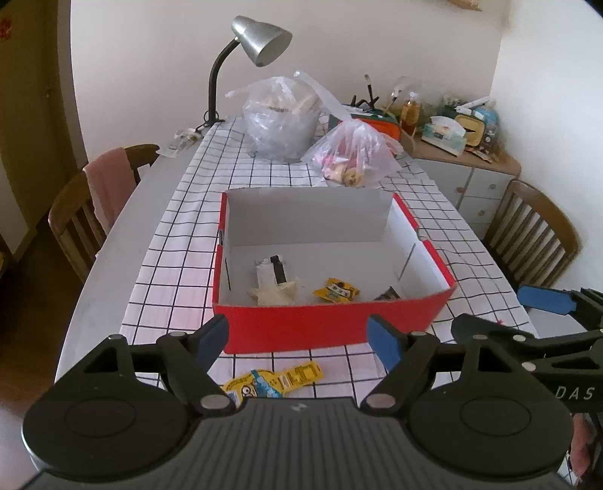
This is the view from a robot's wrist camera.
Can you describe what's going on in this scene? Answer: A robot gripper is in front of a table that is partly covered with a white cloth with a dark grid pattern. An open red box with a pale interior sits on it, holding a few small items, with yellow packets in front and plastic bags and a silver desk lamp behind. Wooden chairs stand on both sides, and a cabinet with assorted items on top is in the back corner.
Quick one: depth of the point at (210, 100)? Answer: 78 centimetres, roughly.
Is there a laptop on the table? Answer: No, there isn't.
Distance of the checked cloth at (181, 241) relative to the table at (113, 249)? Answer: I get 14 centimetres.
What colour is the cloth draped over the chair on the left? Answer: Pink
